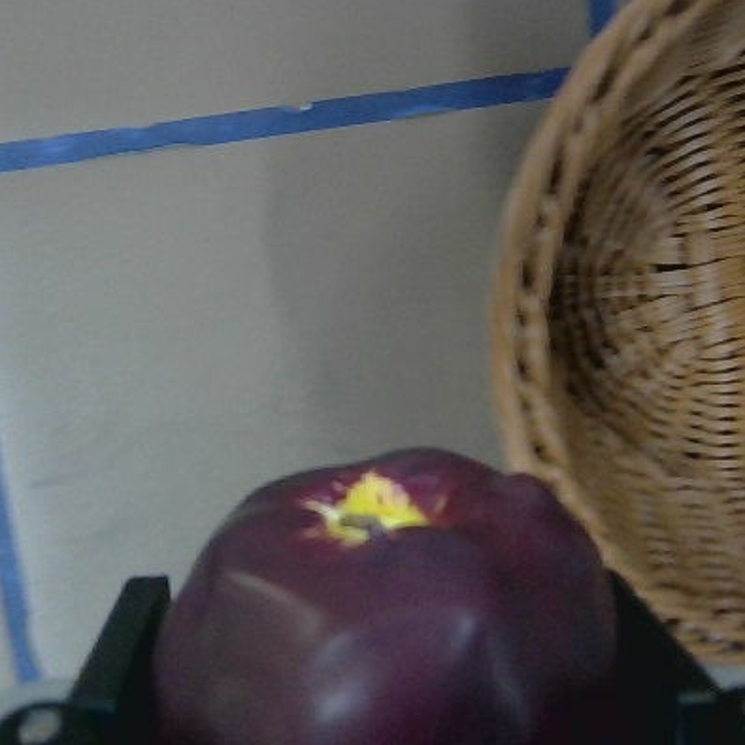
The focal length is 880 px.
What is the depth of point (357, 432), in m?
0.326
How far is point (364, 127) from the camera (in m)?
0.303
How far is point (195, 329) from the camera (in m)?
0.314
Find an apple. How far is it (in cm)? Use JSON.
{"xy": [410, 595], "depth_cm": 10.8}
